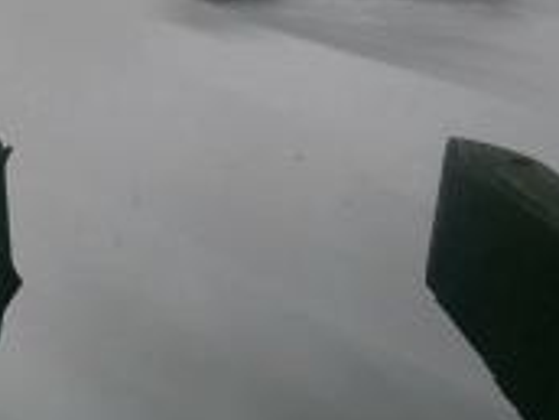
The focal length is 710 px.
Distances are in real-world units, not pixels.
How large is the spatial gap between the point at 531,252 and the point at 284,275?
0.061m

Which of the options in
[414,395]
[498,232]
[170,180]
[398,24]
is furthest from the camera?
[398,24]

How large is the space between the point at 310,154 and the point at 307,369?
47 mm

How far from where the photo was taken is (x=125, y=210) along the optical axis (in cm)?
14.6

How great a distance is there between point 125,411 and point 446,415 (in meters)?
0.053

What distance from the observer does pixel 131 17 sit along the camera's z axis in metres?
0.180

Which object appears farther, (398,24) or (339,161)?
(398,24)

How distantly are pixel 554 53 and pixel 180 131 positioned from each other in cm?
8.3

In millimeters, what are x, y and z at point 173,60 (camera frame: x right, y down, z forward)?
(-26, -37, 170)

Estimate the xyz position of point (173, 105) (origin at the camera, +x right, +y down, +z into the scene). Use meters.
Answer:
(-0.025, -0.024, 0.162)

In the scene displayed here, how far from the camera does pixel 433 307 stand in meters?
0.130

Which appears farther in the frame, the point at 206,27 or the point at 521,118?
the point at 206,27

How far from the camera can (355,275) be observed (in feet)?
0.442

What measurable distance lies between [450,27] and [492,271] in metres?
0.096

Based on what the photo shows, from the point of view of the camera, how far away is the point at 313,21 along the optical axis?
0.174 m

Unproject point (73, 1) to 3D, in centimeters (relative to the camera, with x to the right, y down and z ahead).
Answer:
(-5.7, -5.7, 18.6)

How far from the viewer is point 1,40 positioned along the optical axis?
179 mm

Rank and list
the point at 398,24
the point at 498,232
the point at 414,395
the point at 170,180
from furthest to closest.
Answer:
the point at 398,24, the point at 170,180, the point at 414,395, the point at 498,232

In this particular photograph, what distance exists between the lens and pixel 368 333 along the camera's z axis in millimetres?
128

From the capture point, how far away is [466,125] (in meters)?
0.153

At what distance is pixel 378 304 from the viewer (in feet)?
0.431
